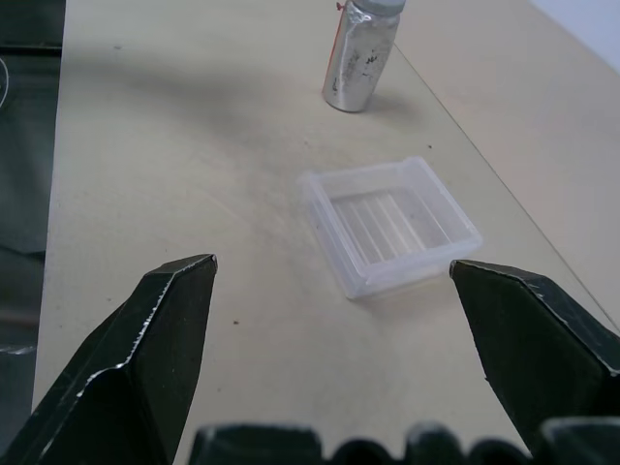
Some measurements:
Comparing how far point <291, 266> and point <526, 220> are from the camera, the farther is point <526, 220>.
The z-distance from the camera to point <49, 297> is 22.0 centimetres.
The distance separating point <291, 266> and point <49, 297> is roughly 14.8 centimetres.
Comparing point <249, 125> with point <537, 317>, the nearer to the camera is point <537, 317>.
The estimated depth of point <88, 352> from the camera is 6.1 centimetres.
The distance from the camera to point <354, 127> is 37.7 centimetres.
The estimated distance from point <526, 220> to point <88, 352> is 37.3 centimetres.
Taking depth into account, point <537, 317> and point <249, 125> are 31.8 centimetres apart.
